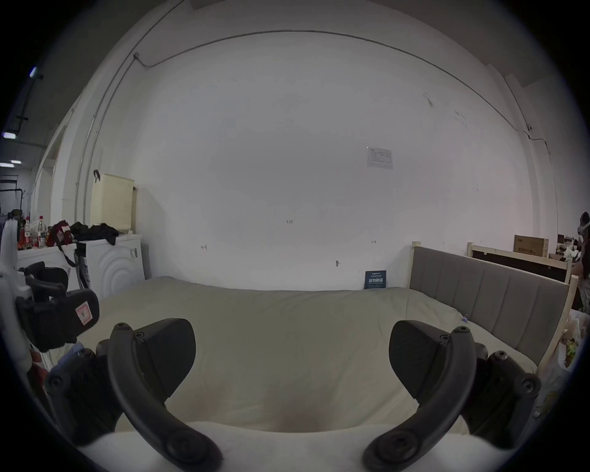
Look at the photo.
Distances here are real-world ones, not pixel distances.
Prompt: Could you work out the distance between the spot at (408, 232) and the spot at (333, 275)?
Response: 68.4 centimetres

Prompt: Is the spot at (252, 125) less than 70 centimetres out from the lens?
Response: no

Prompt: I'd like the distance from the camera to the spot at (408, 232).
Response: 118.3 centimetres

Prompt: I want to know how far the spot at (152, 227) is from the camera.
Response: 118.8 centimetres

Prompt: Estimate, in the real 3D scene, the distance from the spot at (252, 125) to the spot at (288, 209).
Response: 71.9 centimetres

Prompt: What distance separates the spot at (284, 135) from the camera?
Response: 114.2 centimetres

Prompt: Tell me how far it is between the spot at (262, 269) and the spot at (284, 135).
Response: 98.5 centimetres

